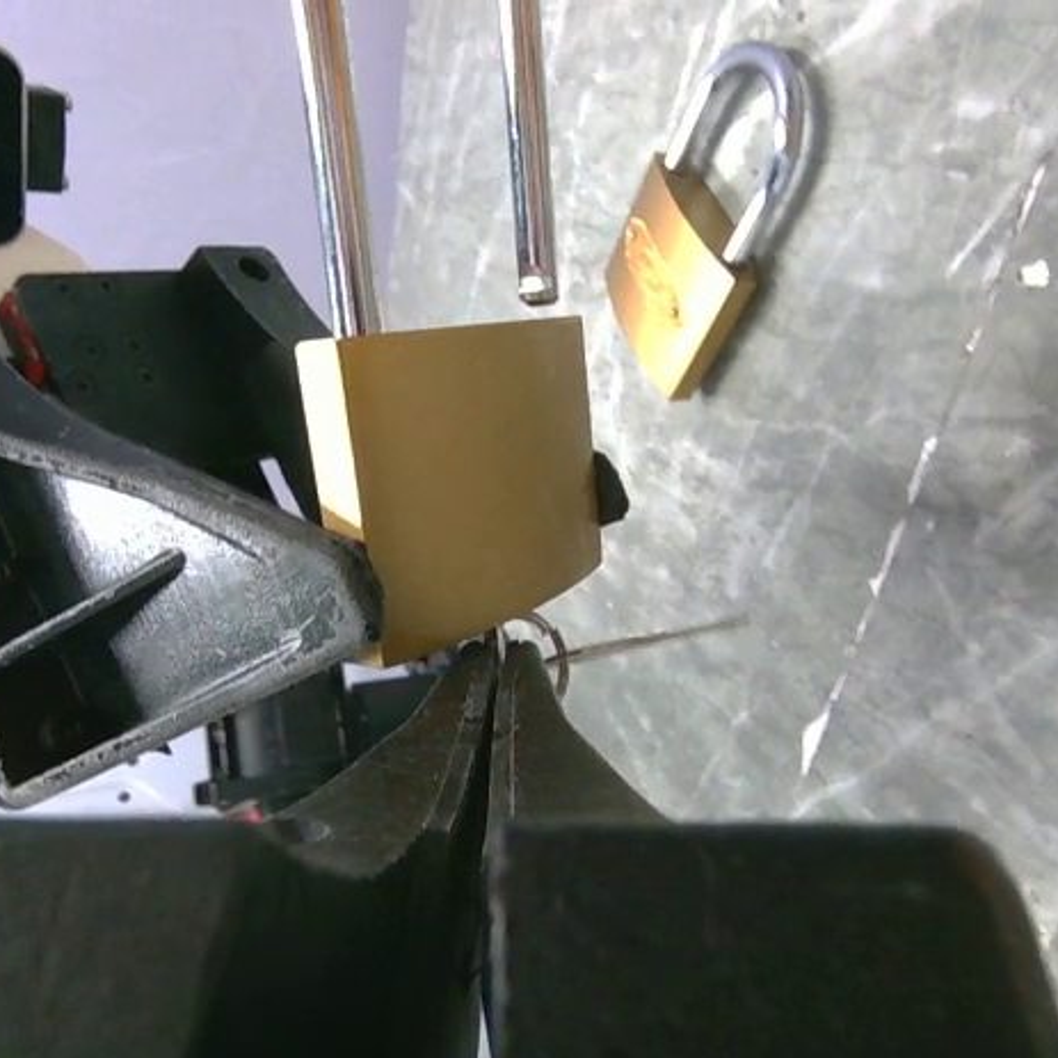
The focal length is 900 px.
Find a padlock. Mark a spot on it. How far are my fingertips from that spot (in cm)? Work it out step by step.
Where the fingertips would meet: pixel (503, 655), depth ≈ 14.9 cm
Padlock: pixel (684, 263), depth ≈ 28.0 cm
Forward = object depth - fingertip depth = 28.0 - 14.9 = 13.1 cm
Right of the fingertips ≈ 5.2 cm
Down from the fingertips ≈ -10.6 cm
Straight-line distance = sqrt(forward^2 + right^2 + down^2) = sqrt(13.1^2 + 5.2^2 + (-10.6)^2) = 17.6 cm
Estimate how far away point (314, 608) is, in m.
0.119
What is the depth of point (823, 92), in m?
0.242
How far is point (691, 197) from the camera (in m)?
0.286
